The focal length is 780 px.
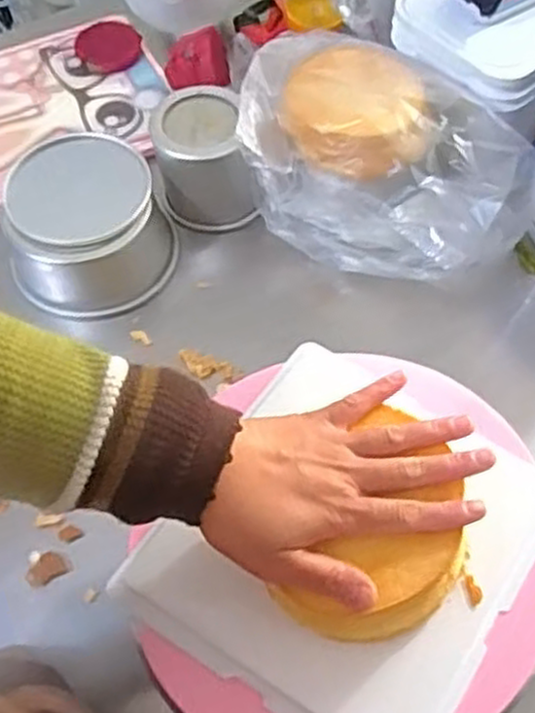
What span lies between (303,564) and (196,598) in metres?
0.111

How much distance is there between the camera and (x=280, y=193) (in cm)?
75.7

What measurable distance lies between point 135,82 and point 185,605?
622 millimetres

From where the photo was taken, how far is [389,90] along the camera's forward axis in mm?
722

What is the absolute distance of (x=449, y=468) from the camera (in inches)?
17.94

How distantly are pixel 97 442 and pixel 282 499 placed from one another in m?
0.102

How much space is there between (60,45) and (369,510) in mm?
734

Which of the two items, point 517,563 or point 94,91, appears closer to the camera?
point 517,563

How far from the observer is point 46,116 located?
90.4cm

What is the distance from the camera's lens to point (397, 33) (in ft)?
2.577

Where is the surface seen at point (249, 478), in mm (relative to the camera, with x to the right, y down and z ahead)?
(-7, 67, 433)

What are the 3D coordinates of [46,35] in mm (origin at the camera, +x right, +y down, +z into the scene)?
(-245, -368, 961)

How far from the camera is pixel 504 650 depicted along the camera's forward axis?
0.482m

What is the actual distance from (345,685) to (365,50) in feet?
1.926

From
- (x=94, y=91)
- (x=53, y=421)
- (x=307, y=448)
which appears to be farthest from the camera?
(x=94, y=91)

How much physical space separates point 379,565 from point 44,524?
340 mm

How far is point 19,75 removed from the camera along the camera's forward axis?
3.087 feet

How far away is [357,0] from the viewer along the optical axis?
84.6 centimetres

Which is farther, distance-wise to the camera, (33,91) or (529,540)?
(33,91)

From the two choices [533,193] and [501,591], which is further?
[533,193]

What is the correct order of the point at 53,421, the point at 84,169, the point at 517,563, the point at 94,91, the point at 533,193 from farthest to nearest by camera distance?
1. the point at 94,91
2. the point at 84,169
3. the point at 533,193
4. the point at 517,563
5. the point at 53,421

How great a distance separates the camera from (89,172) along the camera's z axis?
0.801 metres

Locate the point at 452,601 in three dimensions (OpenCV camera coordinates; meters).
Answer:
(0.121, 0.159, 0.484)
